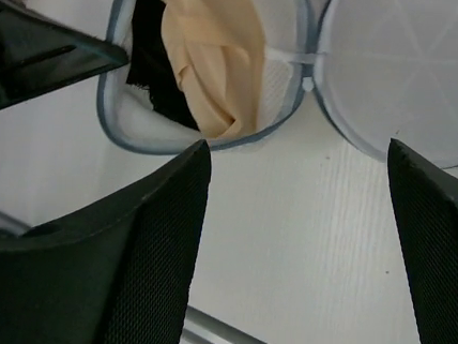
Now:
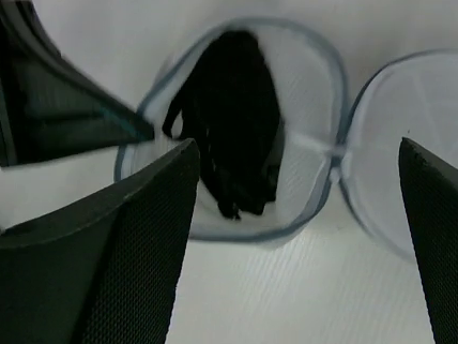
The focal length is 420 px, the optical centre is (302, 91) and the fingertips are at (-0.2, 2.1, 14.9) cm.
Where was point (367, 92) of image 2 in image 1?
out of view
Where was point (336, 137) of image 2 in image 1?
[305, 47]
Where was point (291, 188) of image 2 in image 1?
[261, 98]
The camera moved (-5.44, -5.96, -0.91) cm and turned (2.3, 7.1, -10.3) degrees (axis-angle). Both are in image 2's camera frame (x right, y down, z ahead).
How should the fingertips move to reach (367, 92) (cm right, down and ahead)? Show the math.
Same point in image 1: out of view, so can't triangulate
Estimated depth ≈ 35.9 cm
Right of the camera = (x - centre x) × depth / focal length = (367 - 302) × 35.9 / 420 = 5.6 cm
Down from the camera = (y - centre y) × depth / focal length = (92 - 91) × 35.9 / 420 = 0.1 cm
From the fingertips = (right, down, depth) - fingertips = (5.6, 0.1, 35.9) - (-0.2, 2.1, 14.9) = (5.8, -2.0, 21.0) cm
Is that point where the fingertips would close? no
